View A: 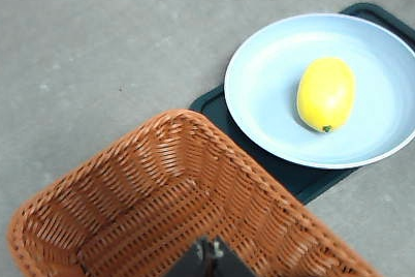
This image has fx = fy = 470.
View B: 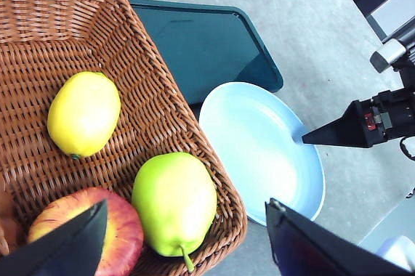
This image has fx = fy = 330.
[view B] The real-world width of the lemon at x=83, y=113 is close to 0.054m.
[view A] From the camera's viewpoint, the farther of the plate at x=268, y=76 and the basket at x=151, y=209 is the plate.
